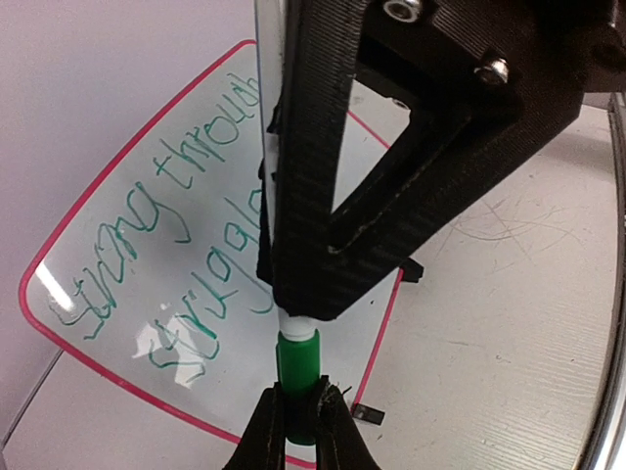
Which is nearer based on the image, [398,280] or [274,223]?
[274,223]

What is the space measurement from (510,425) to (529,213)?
9.67 inches

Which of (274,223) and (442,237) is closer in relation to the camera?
(274,223)

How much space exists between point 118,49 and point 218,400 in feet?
1.908

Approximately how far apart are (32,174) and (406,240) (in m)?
0.603

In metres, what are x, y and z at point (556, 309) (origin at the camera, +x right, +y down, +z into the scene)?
(0.256, 0.082, 0.265)

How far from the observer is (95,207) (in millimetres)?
203

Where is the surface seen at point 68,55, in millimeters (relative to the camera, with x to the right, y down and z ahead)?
(-395, -291, 409)

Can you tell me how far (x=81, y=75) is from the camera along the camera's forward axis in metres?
0.440

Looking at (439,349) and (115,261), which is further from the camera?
(439,349)

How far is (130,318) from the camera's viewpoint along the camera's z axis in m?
0.196

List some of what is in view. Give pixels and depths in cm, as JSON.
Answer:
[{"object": "green-capped marker", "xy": [296, 377], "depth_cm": 8.3}]

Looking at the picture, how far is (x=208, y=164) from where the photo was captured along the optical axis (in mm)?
258

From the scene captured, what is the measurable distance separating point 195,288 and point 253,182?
0.333 feet

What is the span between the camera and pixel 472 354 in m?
0.277

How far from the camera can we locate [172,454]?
308mm

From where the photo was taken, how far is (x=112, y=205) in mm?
210

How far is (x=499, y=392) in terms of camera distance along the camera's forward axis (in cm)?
24.4
